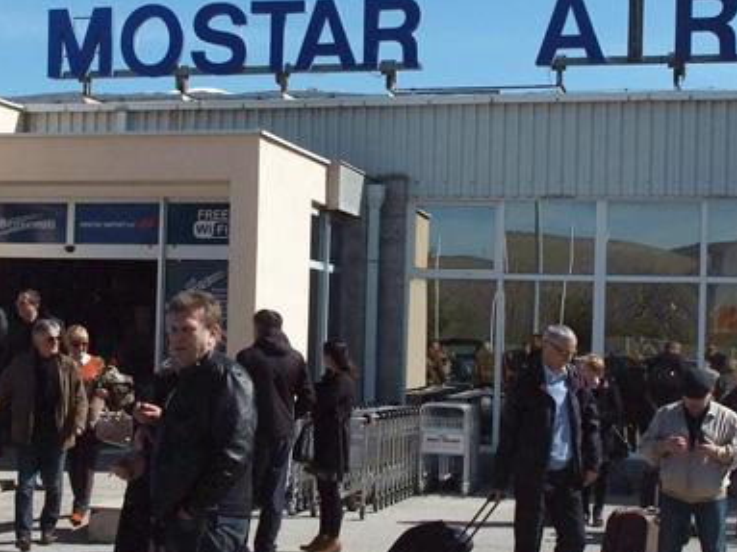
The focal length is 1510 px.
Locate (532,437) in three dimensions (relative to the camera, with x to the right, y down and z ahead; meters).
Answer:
(0.93, 0.92, 8.60)

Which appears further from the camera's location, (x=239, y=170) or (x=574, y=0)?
(x=574, y=0)

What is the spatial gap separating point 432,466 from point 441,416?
757 mm

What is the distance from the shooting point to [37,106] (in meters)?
20.4

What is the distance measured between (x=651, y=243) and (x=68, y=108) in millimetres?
7961

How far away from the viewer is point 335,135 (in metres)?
19.1

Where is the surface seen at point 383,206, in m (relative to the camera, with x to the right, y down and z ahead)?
(0.19, -0.86, 18.74)

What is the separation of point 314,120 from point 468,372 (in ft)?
12.4

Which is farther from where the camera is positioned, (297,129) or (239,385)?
(297,129)

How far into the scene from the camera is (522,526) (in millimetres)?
8596

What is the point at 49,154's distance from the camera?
15742 millimetres

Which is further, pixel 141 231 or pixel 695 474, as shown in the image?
pixel 141 231

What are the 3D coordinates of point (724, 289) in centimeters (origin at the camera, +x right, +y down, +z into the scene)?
(417, 16, 1770)

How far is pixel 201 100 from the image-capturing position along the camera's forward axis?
20.0 m

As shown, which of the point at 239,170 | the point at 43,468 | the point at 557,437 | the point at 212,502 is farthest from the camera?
the point at 239,170

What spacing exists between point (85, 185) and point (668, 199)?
679cm

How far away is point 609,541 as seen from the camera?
9588mm

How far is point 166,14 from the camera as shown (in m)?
20.6

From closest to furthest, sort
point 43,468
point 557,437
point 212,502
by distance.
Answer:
point 212,502
point 557,437
point 43,468

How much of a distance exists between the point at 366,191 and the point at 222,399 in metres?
12.6

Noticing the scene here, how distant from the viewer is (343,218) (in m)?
18.3

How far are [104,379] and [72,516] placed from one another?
4.12 ft

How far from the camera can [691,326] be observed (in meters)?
17.7
